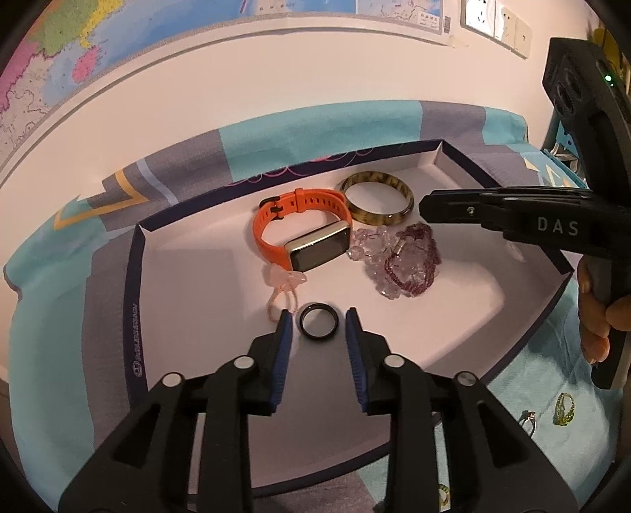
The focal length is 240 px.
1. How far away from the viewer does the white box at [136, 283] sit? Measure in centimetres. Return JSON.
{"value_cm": 12.7}
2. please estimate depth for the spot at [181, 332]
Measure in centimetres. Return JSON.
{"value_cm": 12.8}
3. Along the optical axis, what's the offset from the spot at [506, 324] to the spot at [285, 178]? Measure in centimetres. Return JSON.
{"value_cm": 5.9}
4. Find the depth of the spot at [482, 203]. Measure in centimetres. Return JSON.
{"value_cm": 10.7}
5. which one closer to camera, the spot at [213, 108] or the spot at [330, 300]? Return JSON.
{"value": "spot at [330, 300]"}
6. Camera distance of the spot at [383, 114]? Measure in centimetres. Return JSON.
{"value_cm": 25.0}
